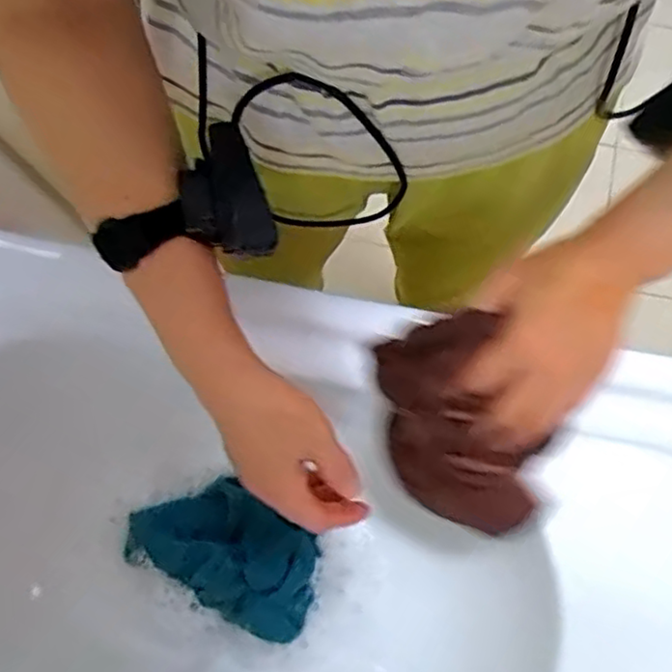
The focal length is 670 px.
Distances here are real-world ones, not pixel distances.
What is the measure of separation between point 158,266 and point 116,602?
1.216 ft

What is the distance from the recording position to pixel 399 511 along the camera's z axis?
534mm

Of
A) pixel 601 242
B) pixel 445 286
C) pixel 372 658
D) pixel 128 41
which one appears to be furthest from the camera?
pixel 445 286

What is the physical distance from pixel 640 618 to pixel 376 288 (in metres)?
0.667

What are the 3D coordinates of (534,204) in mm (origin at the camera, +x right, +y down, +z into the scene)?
(165, -110, 559)

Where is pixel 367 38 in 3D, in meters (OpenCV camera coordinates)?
(0.012, -0.113, 0.255)

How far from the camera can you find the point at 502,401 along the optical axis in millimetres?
448

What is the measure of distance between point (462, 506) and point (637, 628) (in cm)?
14.9

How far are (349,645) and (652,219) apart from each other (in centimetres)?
41.1

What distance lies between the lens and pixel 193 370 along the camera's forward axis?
0.375 meters

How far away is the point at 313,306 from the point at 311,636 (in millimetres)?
295

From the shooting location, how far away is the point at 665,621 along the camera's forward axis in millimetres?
471

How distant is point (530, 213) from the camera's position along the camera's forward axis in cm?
56.7

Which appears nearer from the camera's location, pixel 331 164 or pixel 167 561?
pixel 331 164

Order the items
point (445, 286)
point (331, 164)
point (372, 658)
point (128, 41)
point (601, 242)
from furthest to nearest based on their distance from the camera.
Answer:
1. point (445, 286)
2. point (372, 658)
3. point (331, 164)
4. point (601, 242)
5. point (128, 41)

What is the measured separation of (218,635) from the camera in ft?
1.948

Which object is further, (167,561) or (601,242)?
(167,561)

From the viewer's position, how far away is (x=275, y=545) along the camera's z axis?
1.928ft

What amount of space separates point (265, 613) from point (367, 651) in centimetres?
9.4

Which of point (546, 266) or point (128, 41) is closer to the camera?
point (128, 41)

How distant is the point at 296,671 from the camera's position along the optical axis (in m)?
0.564

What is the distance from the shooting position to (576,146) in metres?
0.521

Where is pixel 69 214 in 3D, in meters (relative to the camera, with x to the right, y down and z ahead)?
(-0.459, -0.208, 1.154)
